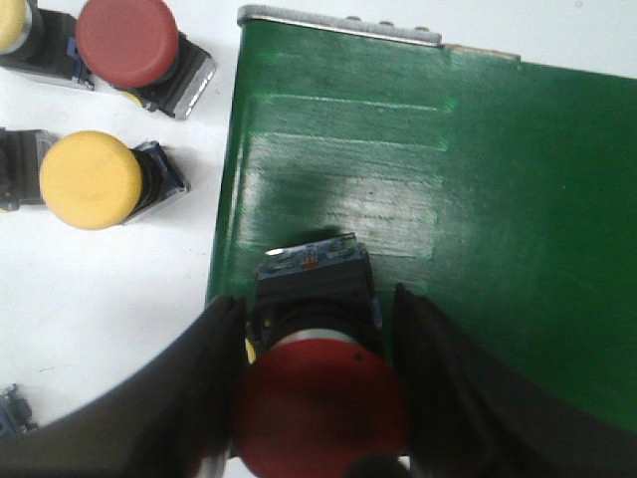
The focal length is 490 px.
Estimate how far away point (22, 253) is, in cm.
26.4
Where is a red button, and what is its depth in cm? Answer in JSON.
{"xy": [126, 37], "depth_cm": 18.7}
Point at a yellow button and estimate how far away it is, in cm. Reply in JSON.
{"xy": [90, 174], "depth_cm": 18.9}
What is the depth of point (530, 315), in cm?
19.9
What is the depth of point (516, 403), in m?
0.074
